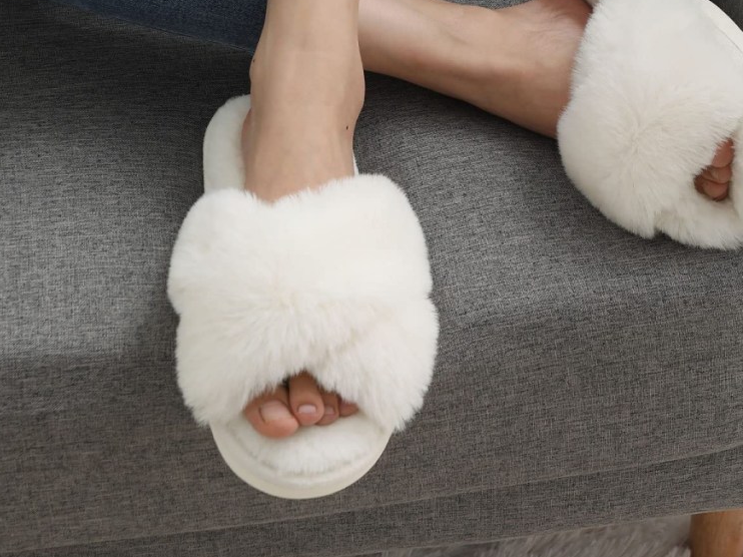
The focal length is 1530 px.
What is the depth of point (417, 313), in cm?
88.1
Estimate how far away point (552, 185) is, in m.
0.975
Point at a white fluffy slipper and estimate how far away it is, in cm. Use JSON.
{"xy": [299, 314], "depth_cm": 84.4}
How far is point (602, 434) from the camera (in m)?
0.962
